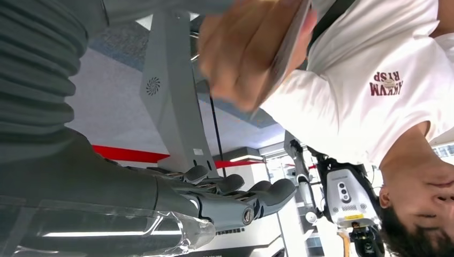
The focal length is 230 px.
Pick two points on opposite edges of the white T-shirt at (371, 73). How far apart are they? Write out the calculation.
True size ≈ 44.9 cm
Edges: (324, 33), (442, 133)
Size in the image = √((442 − 324)² + (133 − 33)²) = 155 px
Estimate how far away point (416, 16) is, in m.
0.582
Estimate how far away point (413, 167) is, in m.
0.547
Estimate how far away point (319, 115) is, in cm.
59.0
